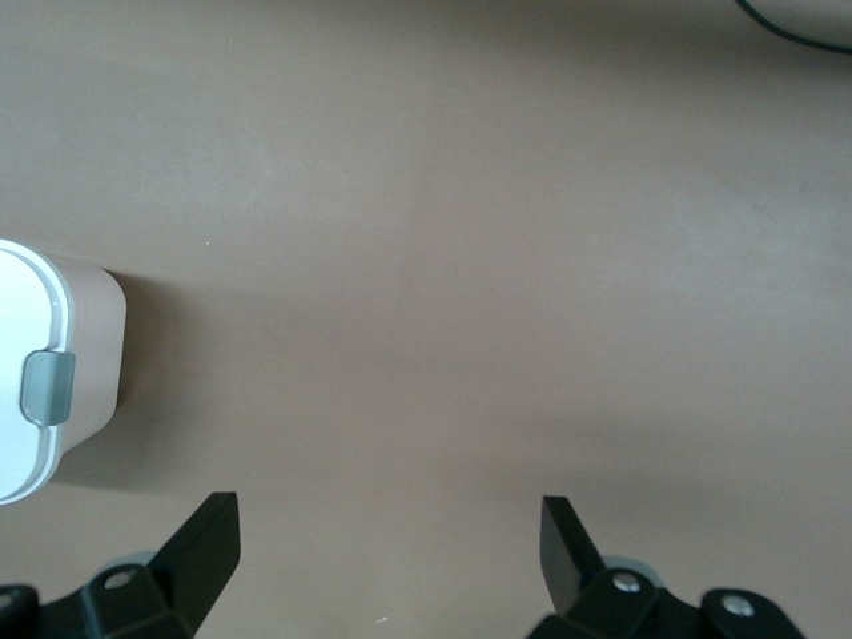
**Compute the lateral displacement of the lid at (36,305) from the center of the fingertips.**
left: 32.1 centimeters

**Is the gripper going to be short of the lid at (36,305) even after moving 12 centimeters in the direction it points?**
yep

